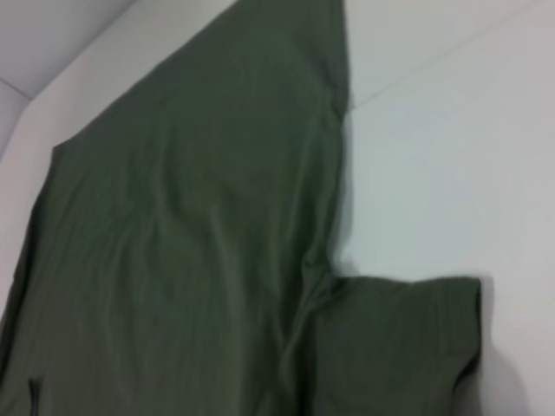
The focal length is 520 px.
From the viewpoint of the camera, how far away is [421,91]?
1.164ft

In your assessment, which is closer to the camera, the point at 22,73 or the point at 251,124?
the point at 251,124

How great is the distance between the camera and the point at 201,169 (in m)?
0.493

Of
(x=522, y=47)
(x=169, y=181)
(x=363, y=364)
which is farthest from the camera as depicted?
(x=169, y=181)

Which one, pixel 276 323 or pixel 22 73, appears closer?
pixel 276 323

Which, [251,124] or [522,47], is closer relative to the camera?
[522,47]

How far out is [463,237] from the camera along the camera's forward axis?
0.917ft

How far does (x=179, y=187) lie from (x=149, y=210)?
0.143 feet

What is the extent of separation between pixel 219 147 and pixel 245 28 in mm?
177

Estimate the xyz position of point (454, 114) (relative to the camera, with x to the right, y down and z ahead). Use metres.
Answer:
(0.106, -0.059, 0.325)

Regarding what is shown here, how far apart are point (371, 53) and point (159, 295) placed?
0.844 ft

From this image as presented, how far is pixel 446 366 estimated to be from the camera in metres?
0.247

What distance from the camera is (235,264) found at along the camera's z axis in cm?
38.4

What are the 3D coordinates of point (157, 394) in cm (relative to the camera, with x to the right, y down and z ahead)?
(-8.7, 12.9, 37.1)

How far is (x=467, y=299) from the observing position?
258mm

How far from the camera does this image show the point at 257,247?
37.7 cm

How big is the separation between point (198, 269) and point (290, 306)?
111 millimetres

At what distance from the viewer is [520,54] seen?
315mm

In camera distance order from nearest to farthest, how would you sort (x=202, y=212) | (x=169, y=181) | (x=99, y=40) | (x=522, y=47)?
(x=522, y=47)
(x=202, y=212)
(x=169, y=181)
(x=99, y=40)

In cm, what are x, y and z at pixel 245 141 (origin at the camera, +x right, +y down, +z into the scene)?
(-3.2, -6.1, 46.5)

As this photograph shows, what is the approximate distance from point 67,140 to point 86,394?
508 millimetres

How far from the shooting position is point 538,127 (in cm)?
28.3

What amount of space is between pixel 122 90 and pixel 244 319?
0.539 m
